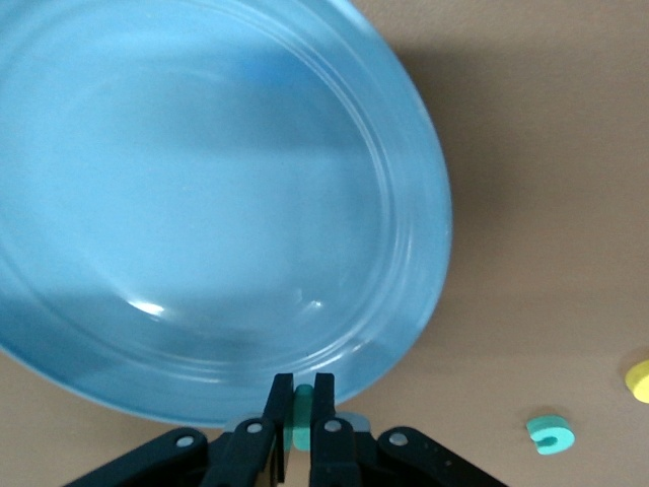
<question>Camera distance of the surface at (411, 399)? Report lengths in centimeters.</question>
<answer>21.4cm</answer>
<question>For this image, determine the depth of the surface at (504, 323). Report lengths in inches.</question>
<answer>7.3in</answer>
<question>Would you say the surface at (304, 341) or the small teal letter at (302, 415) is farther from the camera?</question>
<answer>the surface at (304, 341)</answer>
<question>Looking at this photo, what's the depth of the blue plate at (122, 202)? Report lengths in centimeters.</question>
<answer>15.7cm</answer>
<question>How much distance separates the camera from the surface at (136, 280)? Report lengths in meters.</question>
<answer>0.176m</answer>
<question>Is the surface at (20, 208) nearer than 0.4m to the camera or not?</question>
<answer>yes</answer>
